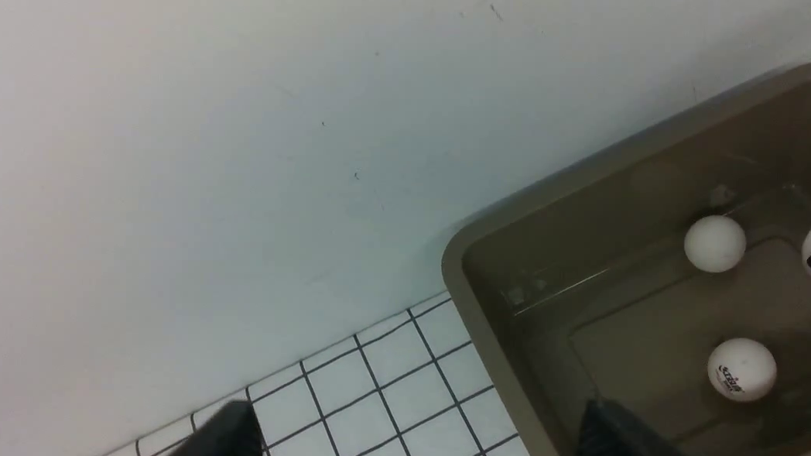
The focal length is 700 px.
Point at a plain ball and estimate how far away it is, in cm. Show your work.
Location: (716, 236)
Edges: (715, 215), (715, 272)
Apparent size = 272 − 215 = 57 px
Real size ≈ 3.9 cm
Distance = focal length × real size / apparent size = 700 × 3.9 / 57 = 47.9 cm
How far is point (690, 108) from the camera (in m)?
0.483
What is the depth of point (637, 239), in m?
0.517
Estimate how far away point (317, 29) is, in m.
0.321
